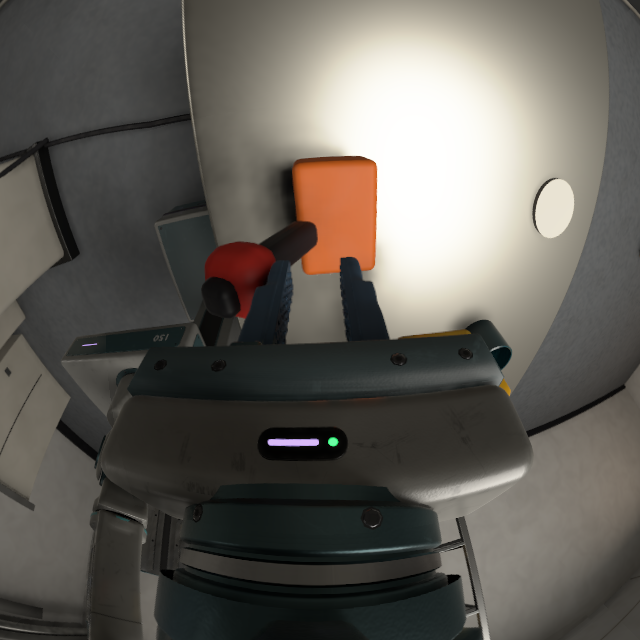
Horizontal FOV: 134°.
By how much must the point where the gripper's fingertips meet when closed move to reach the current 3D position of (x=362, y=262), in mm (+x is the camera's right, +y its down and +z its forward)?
(47, -33, 119)

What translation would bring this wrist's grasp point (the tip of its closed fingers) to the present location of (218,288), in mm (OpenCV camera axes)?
(-55, 10, -16)

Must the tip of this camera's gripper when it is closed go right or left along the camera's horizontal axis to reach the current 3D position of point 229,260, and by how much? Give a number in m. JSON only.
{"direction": "left", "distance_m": 0.050}

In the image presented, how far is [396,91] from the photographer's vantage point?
9.21 inches

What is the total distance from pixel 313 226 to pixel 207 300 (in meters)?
0.112

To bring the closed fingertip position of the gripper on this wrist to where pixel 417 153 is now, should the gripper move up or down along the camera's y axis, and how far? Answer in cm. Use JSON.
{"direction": "up", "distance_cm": 18.1}

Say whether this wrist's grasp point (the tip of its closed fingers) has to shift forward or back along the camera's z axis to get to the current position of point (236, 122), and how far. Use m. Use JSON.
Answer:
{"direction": "forward", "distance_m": 0.088}

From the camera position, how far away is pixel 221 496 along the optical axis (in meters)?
0.043

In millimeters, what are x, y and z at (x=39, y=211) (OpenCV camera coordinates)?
(-1424, -551, 776)

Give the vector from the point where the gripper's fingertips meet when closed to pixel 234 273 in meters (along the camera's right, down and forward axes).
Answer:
(-0.046, 0.002, -0.014)

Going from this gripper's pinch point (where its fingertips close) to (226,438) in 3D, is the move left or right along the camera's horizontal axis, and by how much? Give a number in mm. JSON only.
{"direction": "left", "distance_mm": 18}

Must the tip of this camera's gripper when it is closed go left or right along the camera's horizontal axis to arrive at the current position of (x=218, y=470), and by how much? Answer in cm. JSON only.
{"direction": "left", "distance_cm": 1.9}

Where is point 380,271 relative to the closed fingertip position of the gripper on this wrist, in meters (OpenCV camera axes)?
(0.091, -0.043, 0.230)

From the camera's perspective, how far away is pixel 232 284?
0.150m

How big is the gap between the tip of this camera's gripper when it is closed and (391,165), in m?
0.231

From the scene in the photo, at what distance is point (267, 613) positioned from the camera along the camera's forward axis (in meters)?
0.020

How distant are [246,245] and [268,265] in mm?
19

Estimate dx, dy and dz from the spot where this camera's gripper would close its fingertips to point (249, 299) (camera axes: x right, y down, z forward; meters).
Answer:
(-0.039, 0.016, -0.006)

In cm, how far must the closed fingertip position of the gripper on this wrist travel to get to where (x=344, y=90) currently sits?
24.7
